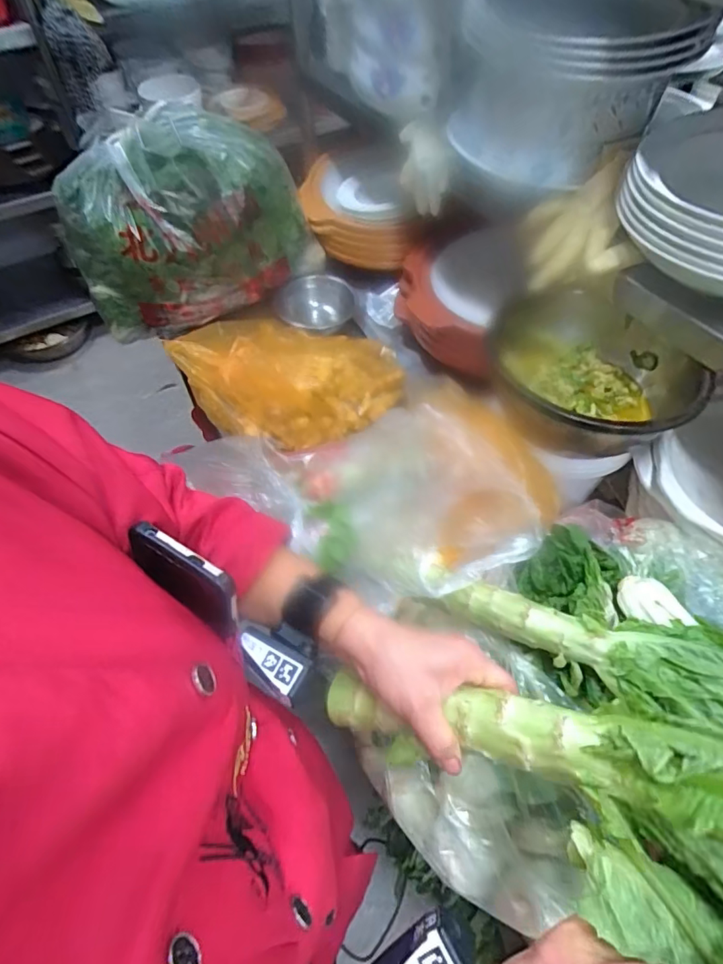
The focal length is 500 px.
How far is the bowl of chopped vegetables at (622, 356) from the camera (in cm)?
64.9
